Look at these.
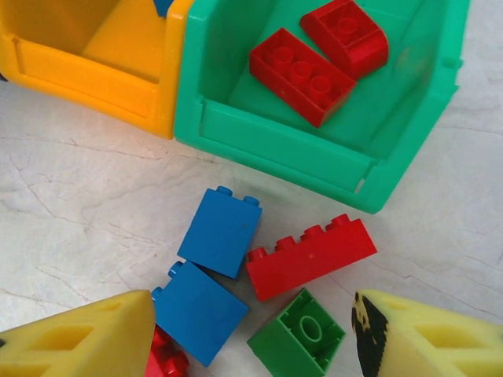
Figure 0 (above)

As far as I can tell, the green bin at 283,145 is 161 mm from the camera.
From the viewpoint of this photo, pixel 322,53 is 222 mm away.
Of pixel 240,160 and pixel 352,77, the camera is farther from pixel 352,77.
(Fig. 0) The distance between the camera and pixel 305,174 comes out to 163 mm.
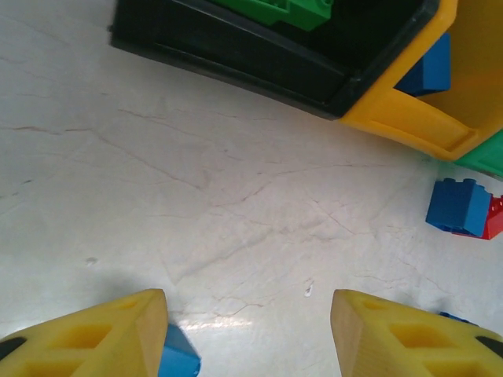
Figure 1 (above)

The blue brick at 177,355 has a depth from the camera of 132 mm.
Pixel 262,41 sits 130 mm from the camera.
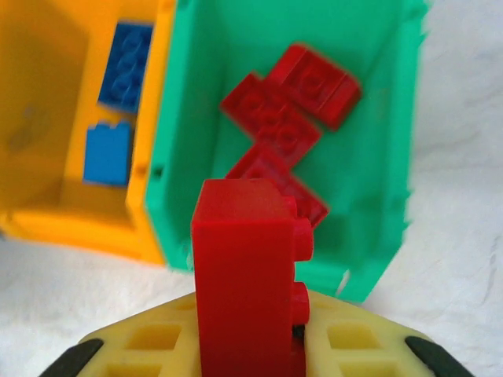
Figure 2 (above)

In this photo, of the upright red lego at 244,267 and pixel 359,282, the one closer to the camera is the upright red lego at 244,267.
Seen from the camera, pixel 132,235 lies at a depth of 187 mm.
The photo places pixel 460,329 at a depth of 196 mm.
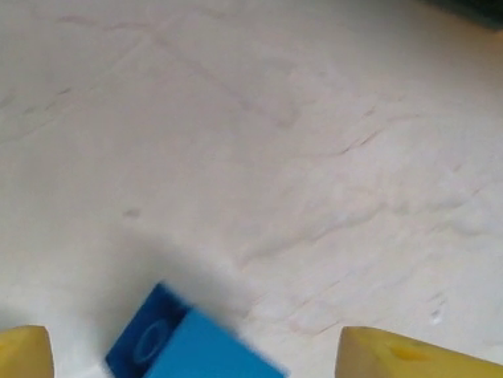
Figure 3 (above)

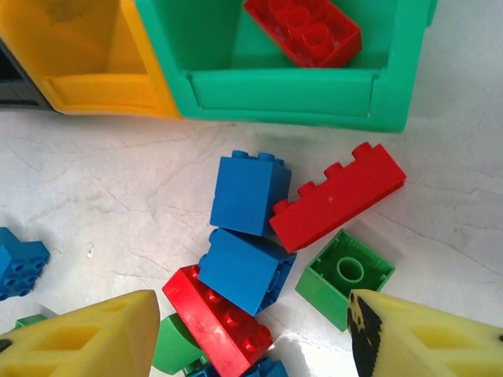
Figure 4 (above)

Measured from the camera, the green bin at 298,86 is 142 mm away.
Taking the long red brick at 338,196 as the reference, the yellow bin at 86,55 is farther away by 99 mm.
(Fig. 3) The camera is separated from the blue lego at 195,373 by 144 mm.
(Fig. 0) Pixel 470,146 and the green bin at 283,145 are 136 mm apart.
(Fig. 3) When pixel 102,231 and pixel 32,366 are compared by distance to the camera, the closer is pixel 32,366.
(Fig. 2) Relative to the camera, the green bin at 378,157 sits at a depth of 156 mm.
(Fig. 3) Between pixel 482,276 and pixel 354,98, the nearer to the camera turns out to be pixel 354,98.
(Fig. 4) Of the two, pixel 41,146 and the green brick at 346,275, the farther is pixel 41,146.
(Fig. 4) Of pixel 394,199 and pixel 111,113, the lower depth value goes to pixel 394,199.
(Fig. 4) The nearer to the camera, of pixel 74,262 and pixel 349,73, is pixel 349,73.
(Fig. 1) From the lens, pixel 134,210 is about 150 mm away.
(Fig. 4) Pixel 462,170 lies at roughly 147 mm from the camera.
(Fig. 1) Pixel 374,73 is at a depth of 150 mm.
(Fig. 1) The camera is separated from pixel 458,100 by 225 mm.
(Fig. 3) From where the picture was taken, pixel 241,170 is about 181 mm away.
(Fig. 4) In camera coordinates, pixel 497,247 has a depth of 139 mm.
